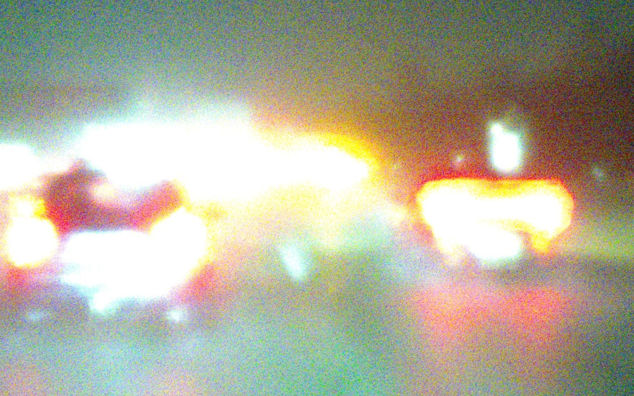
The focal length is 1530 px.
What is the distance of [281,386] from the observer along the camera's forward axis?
970 centimetres

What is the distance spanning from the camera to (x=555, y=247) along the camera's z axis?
17.5m

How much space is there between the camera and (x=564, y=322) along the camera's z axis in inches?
519

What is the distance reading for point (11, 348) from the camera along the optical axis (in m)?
11.3

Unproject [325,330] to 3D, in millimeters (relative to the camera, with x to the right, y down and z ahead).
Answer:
(74, 1103, 12834)

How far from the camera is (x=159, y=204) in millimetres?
11452

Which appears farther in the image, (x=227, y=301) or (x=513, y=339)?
(x=513, y=339)

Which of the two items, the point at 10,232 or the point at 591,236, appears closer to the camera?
the point at 10,232

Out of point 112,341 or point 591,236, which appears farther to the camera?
point 591,236

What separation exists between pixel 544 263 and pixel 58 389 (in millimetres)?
9067

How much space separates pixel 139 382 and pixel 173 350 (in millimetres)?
1575

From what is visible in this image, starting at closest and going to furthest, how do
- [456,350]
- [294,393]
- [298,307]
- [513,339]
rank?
[294,393], [456,350], [513,339], [298,307]

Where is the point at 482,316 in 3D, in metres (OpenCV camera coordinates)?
(1.50, 1.06, 13.92)

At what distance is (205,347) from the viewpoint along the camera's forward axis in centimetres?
1152

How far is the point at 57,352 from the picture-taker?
11.3 metres

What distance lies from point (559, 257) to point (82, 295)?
762 cm

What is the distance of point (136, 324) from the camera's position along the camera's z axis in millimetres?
11420

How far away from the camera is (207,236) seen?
11.5 m

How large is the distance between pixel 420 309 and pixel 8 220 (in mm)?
4973

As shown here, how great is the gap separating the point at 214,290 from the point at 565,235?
7141mm

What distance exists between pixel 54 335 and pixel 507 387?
141 inches

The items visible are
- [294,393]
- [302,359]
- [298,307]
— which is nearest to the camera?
[294,393]

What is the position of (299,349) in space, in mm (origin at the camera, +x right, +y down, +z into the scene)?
(-138, 1150, 11712)
